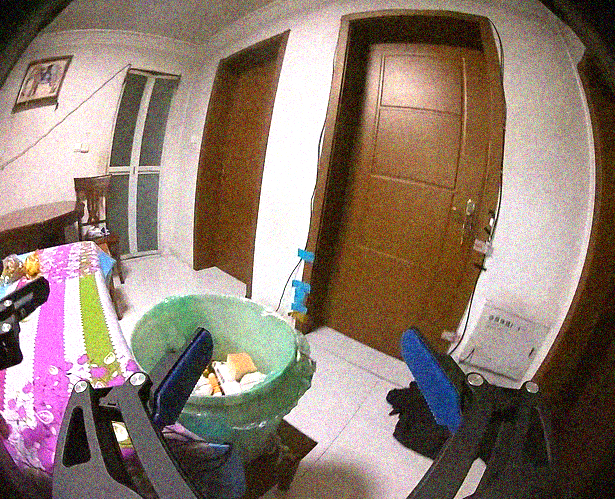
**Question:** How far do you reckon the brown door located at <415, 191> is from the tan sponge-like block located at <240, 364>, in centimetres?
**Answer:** 122.3 centimetres

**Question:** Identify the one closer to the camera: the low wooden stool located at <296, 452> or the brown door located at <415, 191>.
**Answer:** the low wooden stool

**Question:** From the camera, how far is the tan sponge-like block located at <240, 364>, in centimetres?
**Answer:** 37.9 centimetres

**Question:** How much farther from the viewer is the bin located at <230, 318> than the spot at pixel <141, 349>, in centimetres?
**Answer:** 16.0 centimetres

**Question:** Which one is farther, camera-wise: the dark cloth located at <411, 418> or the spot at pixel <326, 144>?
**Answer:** the spot at pixel <326, 144>

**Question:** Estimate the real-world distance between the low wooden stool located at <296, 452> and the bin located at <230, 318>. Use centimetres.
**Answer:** 30.3 centimetres

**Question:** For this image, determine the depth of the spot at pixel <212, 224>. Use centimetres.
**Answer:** 222.8 centimetres

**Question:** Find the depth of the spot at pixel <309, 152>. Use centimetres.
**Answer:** 127.3 centimetres

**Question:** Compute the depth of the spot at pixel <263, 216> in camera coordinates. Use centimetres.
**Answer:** 155.6 centimetres

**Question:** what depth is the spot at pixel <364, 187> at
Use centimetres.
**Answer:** 135.3 centimetres

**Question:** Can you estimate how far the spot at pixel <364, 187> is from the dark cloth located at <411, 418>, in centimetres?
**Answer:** 128.0 centimetres

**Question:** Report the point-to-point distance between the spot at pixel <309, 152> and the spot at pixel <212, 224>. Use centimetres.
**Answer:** 138.6 centimetres

